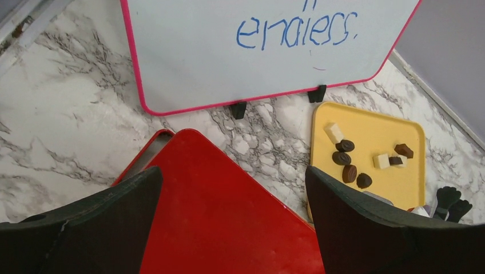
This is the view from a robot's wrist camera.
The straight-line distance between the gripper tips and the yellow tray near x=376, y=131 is 44.8 centimeters.
